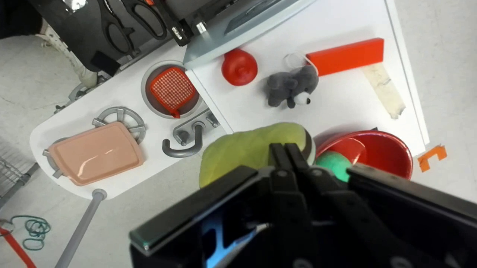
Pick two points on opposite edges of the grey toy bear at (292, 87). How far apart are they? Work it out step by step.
Physical size ~ 6.0 cm
Opposite edges: (269, 94), (318, 81)
Size in the image = sqrt((318 - 269)**2 + (94 - 81)**2) = 51 px
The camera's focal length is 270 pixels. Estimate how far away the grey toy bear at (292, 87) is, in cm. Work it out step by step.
Distance = focal length * physical size / size in the image = 270 * 6.0 / 51 = 31.8 cm
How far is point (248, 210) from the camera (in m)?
0.122
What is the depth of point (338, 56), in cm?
33.4
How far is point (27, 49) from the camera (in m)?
1.014
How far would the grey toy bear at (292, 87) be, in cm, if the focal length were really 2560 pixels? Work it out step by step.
Distance = focal length * physical size / size in the image = 2560 * 6.0 / 51 = 301.2 cm
